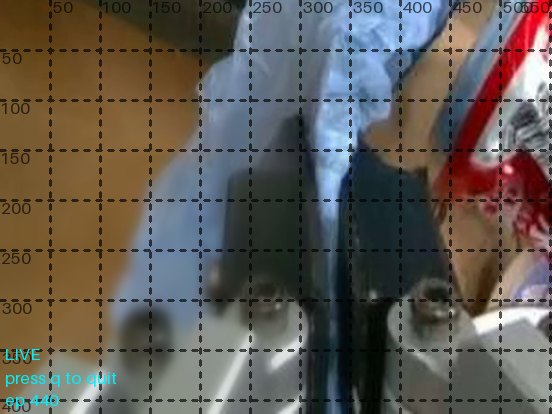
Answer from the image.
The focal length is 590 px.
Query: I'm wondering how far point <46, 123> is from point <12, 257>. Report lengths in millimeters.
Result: Approx. 188 mm
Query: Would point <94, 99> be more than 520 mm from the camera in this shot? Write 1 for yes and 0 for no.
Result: 1
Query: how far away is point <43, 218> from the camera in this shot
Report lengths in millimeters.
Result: Approx. 925 mm
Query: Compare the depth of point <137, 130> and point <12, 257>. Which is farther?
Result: Point <137, 130>
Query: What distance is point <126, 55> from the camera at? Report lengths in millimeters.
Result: Approx. 1101 mm
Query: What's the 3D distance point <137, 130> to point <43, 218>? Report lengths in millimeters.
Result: Approx. 214 mm
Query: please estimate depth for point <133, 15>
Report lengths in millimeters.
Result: Approx. 1115 mm
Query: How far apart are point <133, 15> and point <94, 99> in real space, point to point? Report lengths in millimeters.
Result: Approx. 162 mm
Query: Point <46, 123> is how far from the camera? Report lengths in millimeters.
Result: Approx. 976 mm
